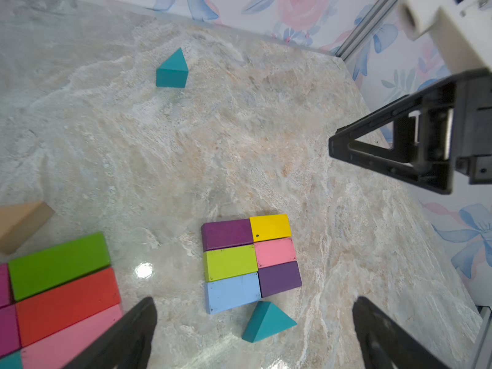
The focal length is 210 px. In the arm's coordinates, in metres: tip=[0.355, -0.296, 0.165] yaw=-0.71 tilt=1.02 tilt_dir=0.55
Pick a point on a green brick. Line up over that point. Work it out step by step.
Green brick: pixel (56, 265)
Going straight down, the gripper lands at: (191, 302)
Offset right in the image ≈ -0.116 m
Offset up in the image ≈ 0.026 m
Image right, in the arm's axes = (cos(yaw), sin(yaw)) = (cos(-0.71), sin(-0.71)) = (0.758, -0.652)
Image up, in the arm's axes = (-sin(yaw), cos(yaw)) = (0.652, 0.758)
Move = offset right × image right + offset up × image up = -0.116 × (0.758, -0.652) + 0.026 × (0.652, 0.758) = (-0.071, 0.095) m
Target = tip + move = (0.355, -0.296) + (-0.071, 0.095) = (0.284, -0.201) m
Distance to move = √((-0.071)² + 0.095²) = 0.119 m
Lined up to begin with (within 0.02 m)? 0.119 ≥ 0.02, so no
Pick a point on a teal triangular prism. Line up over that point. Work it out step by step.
Teal triangular prism: pixel (175, 63)
Going straight down, the gripper lands at: (191, 302)
Offset right in the image ≈ -0.066 m
Offset up in the image ≈ 0.269 m
Image right, in the arm's axes = (cos(yaw), sin(yaw)) = (cos(-0.71), sin(-0.71)) = (0.758, -0.652)
Image up, in the arm's axes = (-sin(yaw), cos(yaw)) = (0.652, 0.758)
Move = offset right × image right + offset up × image up = -0.066 × (0.758, -0.652) + 0.269 × (0.652, 0.758) = (0.125, 0.247) m
Target = tip + move = (0.355, -0.296) + (0.125, 0.247) = (0.480, -0.049) m
Distance to move = √(0.125² + 0.247²) = 0.277 m
Lined up to begin with (within 0.02 m)? 0.277 ≥ 0.02, so no
